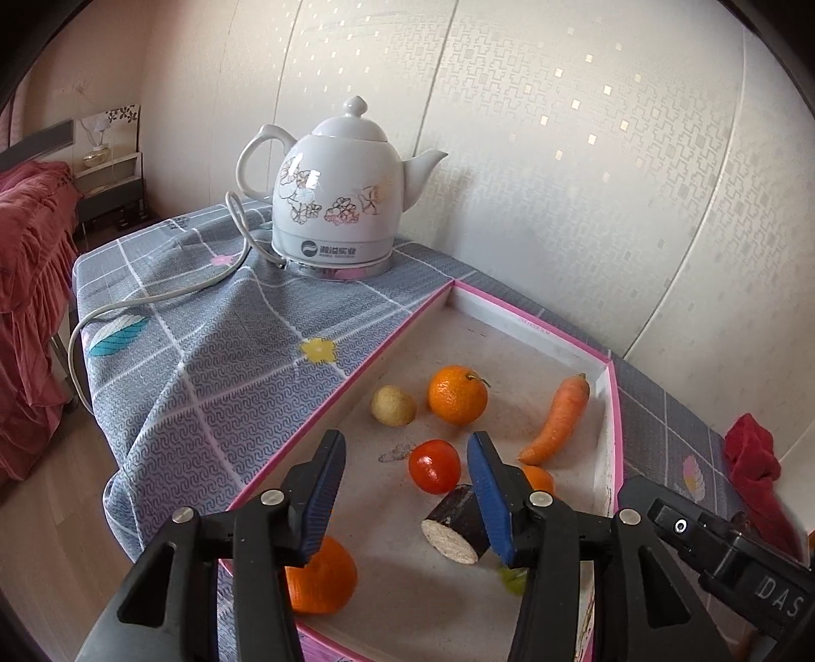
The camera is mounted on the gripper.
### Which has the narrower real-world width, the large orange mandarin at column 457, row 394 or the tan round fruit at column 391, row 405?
The tan round fruit

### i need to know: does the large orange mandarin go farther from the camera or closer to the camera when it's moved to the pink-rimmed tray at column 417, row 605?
Closer

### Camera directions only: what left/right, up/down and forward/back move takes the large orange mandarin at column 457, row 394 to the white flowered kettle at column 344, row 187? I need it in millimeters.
Left: 90 millimeters, up: 182 millimeters, forward: 67 millimeters

